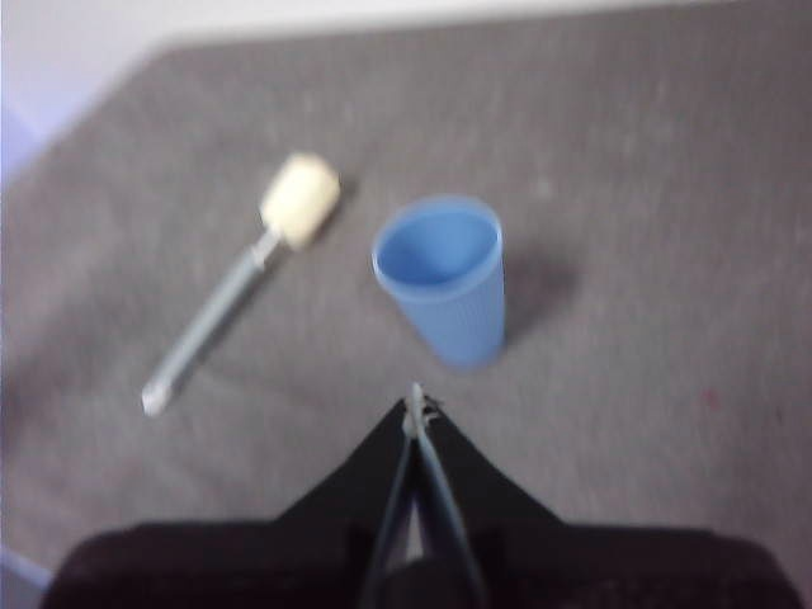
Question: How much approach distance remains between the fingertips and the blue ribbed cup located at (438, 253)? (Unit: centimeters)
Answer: 27.1 centimeters.

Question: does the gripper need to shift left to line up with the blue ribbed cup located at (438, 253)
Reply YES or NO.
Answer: NO.

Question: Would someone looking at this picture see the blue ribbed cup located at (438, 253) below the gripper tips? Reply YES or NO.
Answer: NO.

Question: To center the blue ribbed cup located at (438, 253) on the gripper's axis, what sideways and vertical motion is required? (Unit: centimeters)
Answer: Right: 1.6 centimeters; down: 4.0 centimeters.

